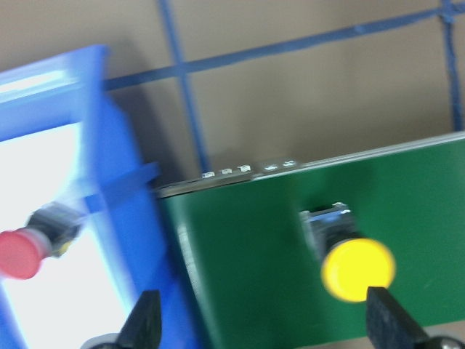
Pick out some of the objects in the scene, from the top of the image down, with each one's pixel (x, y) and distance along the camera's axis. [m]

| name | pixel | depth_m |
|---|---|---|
| blue plastic bin | [67, 88] | 0.254 |
| red push button | [22, 252] | 0.239 |
| yellow push button | [354, 265] | 0.225 |
| green board | [255, 279] | 0.289 |

